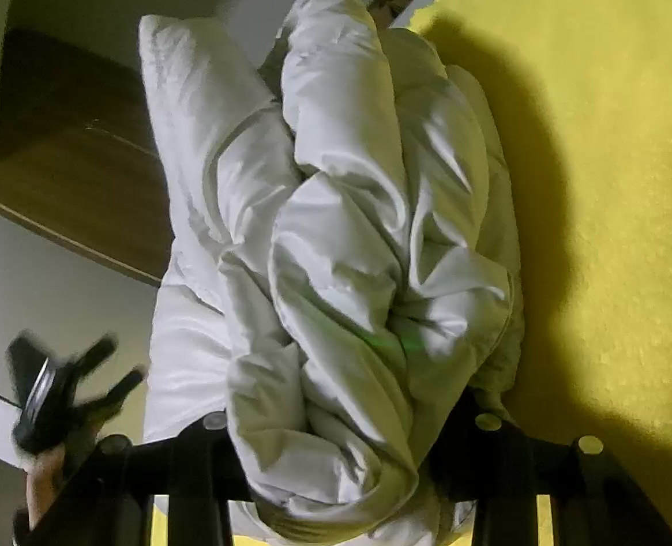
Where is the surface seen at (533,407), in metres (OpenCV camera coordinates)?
(0.077, 0.054, 0.118)

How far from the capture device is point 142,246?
1169mm

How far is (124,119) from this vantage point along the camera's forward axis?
138.5 cm

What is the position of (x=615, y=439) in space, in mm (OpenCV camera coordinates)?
(94, 58, 84)

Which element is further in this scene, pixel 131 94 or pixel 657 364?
pixel 131 94

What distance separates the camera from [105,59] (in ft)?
4.87

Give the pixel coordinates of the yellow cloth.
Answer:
(644, 145)

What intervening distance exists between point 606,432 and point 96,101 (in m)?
1.98

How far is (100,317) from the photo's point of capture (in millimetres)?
936

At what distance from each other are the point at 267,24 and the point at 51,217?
1391mm

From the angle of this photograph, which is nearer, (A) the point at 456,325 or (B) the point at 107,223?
(A) the point at 456,325

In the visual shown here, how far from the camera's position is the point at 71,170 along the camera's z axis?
3.541 ft

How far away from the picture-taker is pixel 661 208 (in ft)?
0.29

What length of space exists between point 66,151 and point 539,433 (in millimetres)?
1631

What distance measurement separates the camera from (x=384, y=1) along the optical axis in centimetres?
110.6

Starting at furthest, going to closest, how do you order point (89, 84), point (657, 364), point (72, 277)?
point (89, 84)
point (72, 277)
point (657, 364)

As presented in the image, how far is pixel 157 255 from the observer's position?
1.19 metres

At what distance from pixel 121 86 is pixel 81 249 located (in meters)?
1.07
